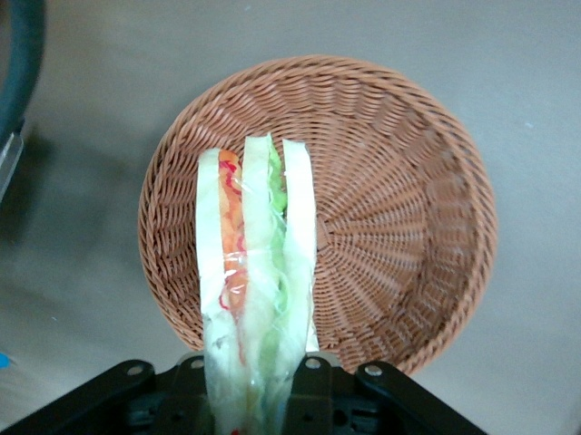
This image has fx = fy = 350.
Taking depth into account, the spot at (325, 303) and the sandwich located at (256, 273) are 9.2 inches apart.
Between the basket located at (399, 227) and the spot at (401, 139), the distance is 3.1 inches.
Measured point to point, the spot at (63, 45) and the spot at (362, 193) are 12.0 inches apart.
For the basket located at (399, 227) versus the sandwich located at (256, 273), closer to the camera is the sandwich.
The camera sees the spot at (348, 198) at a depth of 12.4 inches.
